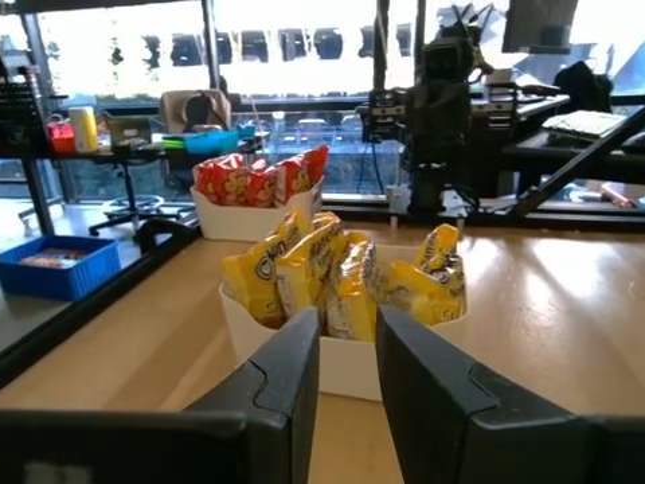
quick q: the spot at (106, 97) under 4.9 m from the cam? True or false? true
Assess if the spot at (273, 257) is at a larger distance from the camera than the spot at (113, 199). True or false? false
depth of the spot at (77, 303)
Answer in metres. 0.47 m
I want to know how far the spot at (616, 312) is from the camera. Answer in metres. 0.47 m
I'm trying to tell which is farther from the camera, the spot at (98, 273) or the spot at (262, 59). the spot at (262, 59)
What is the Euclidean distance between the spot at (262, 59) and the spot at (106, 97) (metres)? 1.34 m
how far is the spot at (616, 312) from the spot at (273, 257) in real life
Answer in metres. 0.38 m
